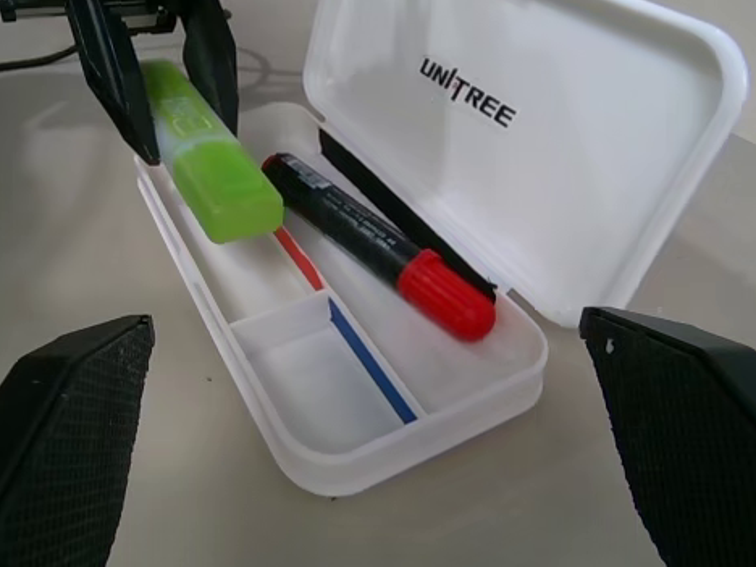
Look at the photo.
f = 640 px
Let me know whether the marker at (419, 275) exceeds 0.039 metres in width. no
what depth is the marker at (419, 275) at 0.208 metres
